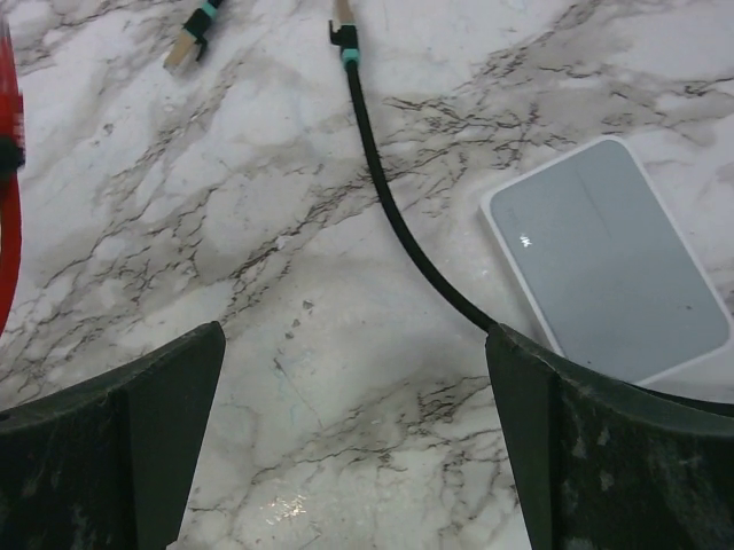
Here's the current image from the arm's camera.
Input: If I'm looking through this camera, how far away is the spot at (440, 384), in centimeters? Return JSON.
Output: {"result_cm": 22.2}
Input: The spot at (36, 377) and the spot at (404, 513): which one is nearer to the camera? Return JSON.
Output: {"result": "spot at (404, 513)"}
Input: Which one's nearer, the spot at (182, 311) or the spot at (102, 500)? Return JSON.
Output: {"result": "spot at (102, 500)"}
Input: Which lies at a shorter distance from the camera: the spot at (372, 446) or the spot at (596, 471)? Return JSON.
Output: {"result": "spot at (596, 471)"}
